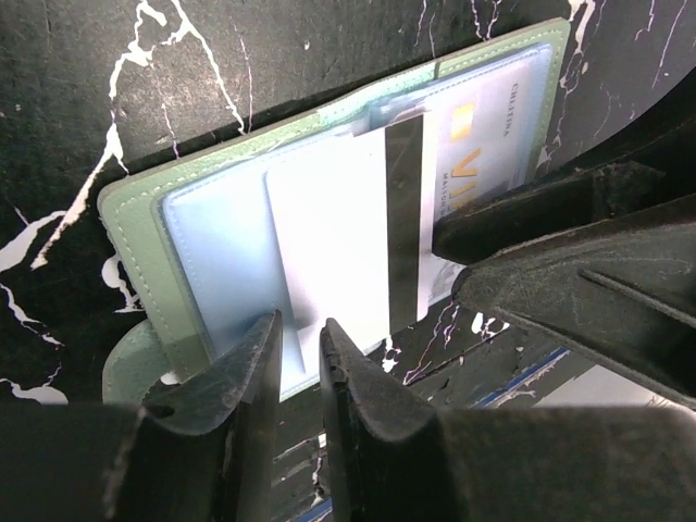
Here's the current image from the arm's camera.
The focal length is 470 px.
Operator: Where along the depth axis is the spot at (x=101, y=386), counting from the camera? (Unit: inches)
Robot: Somewhere near 4.9 inches.
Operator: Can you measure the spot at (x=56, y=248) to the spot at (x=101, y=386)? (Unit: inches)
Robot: Roughly 1.8 inches in a straight line.
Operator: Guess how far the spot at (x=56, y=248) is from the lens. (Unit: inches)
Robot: The depth is 3.9 inches.
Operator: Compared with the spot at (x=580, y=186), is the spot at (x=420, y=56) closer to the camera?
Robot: Yes.
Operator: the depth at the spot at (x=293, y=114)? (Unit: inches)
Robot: The depth is 4.8 inches.
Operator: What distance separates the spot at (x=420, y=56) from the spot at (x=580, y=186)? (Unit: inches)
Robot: ~2.8 inches
